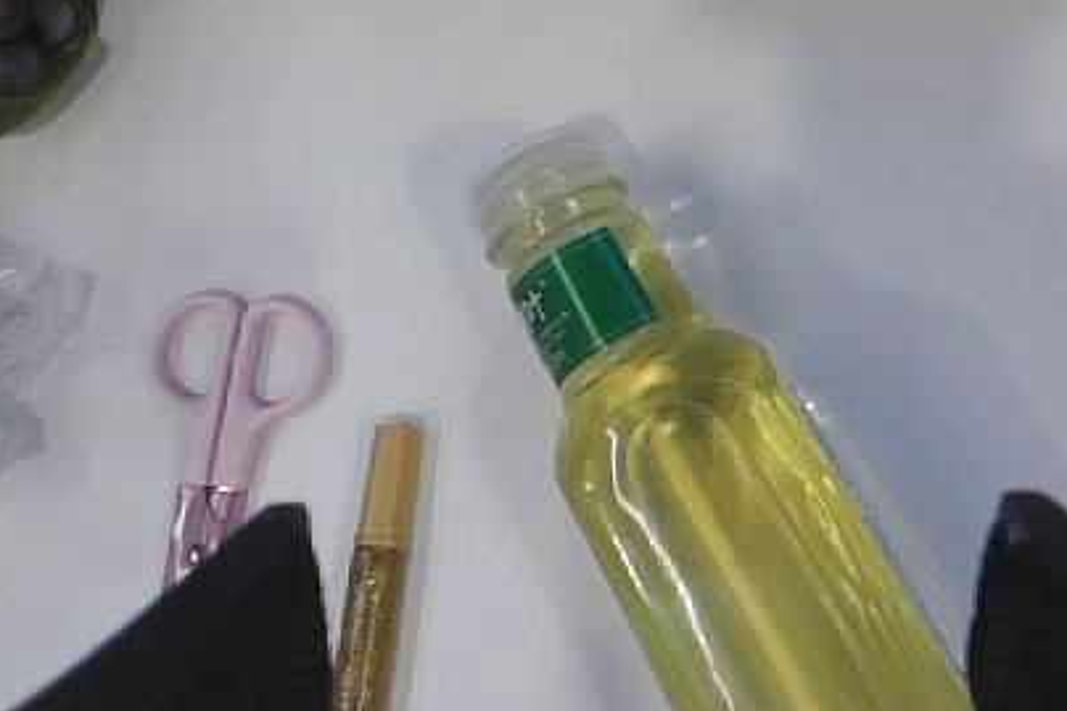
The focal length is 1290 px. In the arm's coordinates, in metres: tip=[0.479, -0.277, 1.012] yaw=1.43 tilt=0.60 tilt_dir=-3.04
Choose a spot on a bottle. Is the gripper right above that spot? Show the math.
Bottle: at (822, 707)
Spot straight below the gripper: (756, 491)
Gap right in the image ≈ 0.013 m
Gap up in the image ≈ -0.045 m
Image right, in the arm's axes = (cos(yaw), sin(yaw)) = (cos(1.43), sin(1.43)) = (0.140, 0.990)
Image up, in the arm's axes = (-sin(yaw), cos(yaw)) = (-0.990, 0.140)
Move = gap right * image right + gap up * image up = 0.013 * (0.140, 0.990) + (-0.045) * (-0.990, 0.140) = (0.046, 0.007) m
New position = tip + move = (0.479, -0.277) + (0.046, 0.007) = (0.525, -0.270) m
Length of the move = sqrt(0.046^2 + 0.007^2) = 0.047 m
Lined up (within 0.02 m)? 0.047 >= 0.02, so no
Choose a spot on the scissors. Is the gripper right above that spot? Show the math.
Scissors: at (231, 418)
Spot straight below the gripper: (756, 491)
Gap right in the image ≈ -0.149 m
Gap up in the image ≈ 0.019 m
Image right, in the arm's axes = (cos(yaw), sin(yaw)) = (cos(1.43), sin(1.43)) = (0.140, 0.990)
Image up, in the arm's axes = (-sin(yaw), cos(yaw)) = (-0.990, 0.140)
Move = gap right * image right + gap up * image up = -0.149 * (0.140, 0.990) + 0.019 * (-0.990, 0.140) = (-0.040, -0.145) m
New position = tip + move = (0.479, -0.277) + (-0.040, -0.145) = (0.439, -0.422) m
Length of the move = sqrt((-0.040)^2 + (-0.145)^2) = 0.150 m
Lined up (within 0.02 m)? 0.150 >= 0.02, so no
